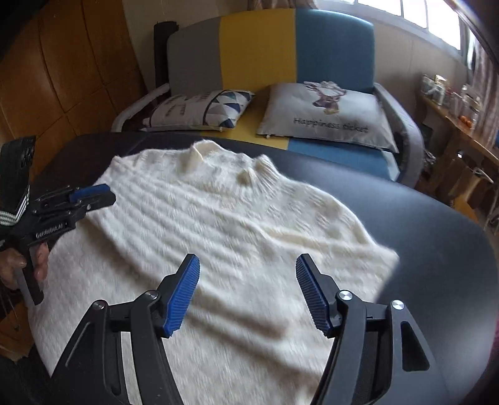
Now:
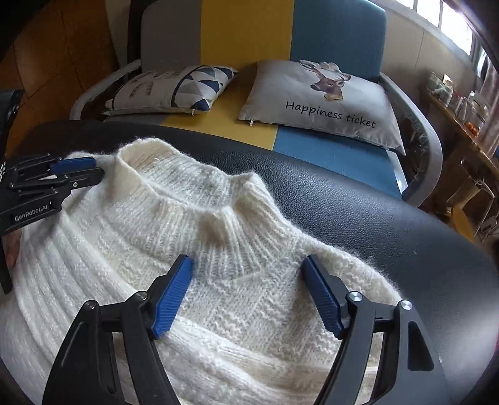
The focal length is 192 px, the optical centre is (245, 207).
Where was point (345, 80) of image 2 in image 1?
[341, 95]
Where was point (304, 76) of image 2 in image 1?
[306, 95]
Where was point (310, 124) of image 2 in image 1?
[314, 134]
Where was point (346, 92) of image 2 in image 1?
[342, 105]
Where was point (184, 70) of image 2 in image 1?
[210, 95]
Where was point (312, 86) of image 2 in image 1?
[314, 103]
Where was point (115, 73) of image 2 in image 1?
[148, 95]
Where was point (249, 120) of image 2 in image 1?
[266, 134]
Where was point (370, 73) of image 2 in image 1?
[364, 86]
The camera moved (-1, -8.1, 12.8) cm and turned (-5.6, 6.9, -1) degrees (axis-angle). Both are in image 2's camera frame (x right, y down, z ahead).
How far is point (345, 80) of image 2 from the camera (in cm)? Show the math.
In image 1: (341, 95)
Lens distortion: too large to triangulate
Depth ≈ 45.6 cm
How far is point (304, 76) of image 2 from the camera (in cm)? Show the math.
In image 1: (306, 95)
Lens distortion: too large to triangulate
Depth ≈ 47.4 cm
